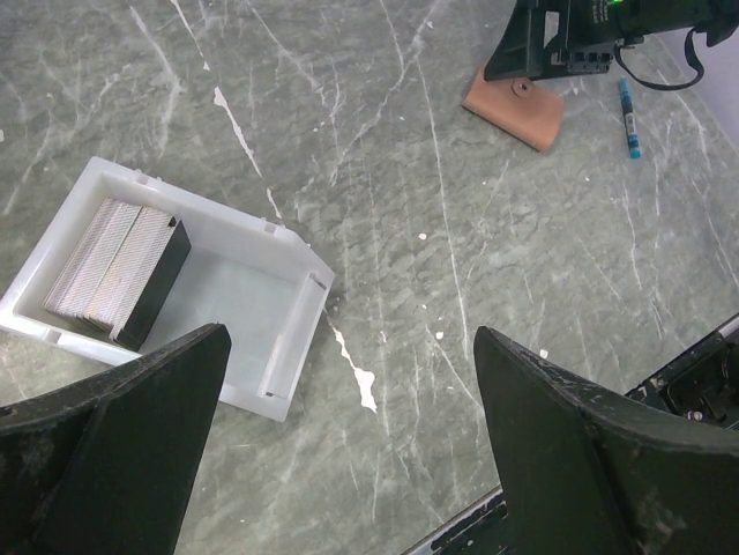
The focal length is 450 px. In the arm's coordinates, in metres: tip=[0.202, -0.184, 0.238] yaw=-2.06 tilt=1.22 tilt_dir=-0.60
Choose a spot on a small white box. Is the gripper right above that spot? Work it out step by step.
Small white box: at (249, 278)
Spot straight below the gripper: (297, 393)
Gap right in the picture ~ -0.041 m
Gap up in the picture ~ 0.094 m
Picture right, in the arm's axes = (cos(yaw), sin(yaw)) = (cos(-2.06), sin(-2.06)) = (-0.470, -0.883)
Picture up, in the arm's axes = (-sin(yaw), cos(yaw)) = (0.883, -0.470)
Move = gap right * picture right + gap up * picture up = -0.041 * (-0.470, -0.883) + 0.094 * (0.883, -0.470) = (0.102, -0.008) m
Goal = tip + move = (0.202, -0.184) + (0.102, -0.008) = (0.304, -0.192) m
Length of the move = sqrt(0.102**2 + (-0.008)**2) = 0.102 m
Lined up (within 0.02 m)? 0.102 >= 0.02, so no
